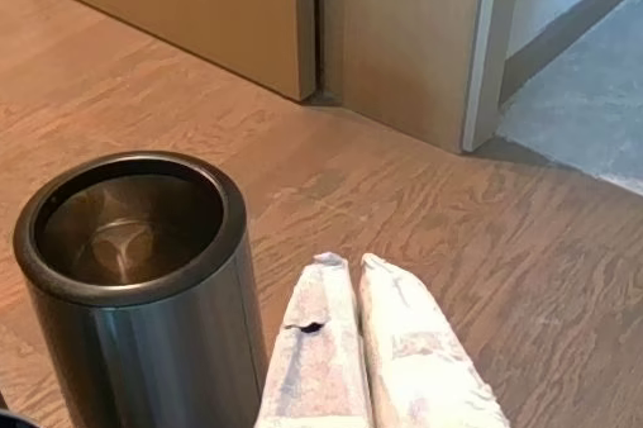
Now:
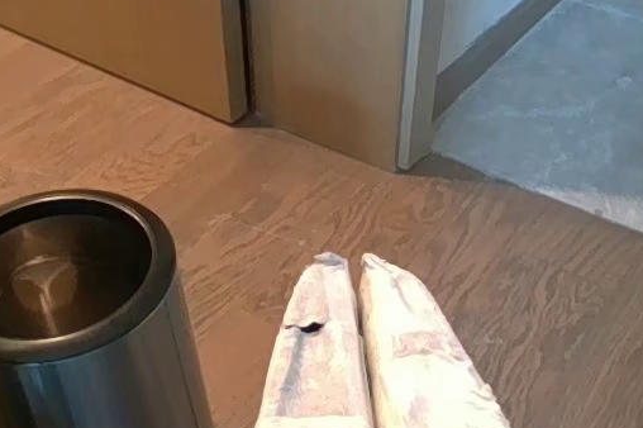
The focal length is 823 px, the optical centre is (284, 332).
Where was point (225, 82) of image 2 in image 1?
[295, 62]
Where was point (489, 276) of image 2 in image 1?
[547, 258]
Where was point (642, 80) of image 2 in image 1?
out of view
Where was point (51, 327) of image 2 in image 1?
[125, 277]
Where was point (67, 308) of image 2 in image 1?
[140, 263]
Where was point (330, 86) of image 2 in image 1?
[399, 67]
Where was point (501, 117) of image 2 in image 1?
[569, 103]
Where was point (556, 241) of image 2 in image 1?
[617, 227]
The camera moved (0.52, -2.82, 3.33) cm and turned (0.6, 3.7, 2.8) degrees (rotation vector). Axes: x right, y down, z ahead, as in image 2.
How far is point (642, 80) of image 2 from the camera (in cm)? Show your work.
In image 1: out of view, so can't triangulate
Estimated depth ~ 144.6 cm
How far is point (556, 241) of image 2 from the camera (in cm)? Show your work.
In image 1: (617, 227)
Lens distortion: small
With the camera's turn undone = (617, 227) rotated by (-0.6, -3.7, -2.8) degrees = (551, 224)
Disparity in y = 224 - 241 = -17 px
Pixels from centre = 224 - 332 = -108 px
Depth = (focal length * move down - pixels from centre * move ahead) / disparity = (823 * (-2.82) - (-108) * 3.33) / (-17) = (-2320.86 - (-359.64)) / (-17) = -1961.22 / (-17) = 115.4 cm
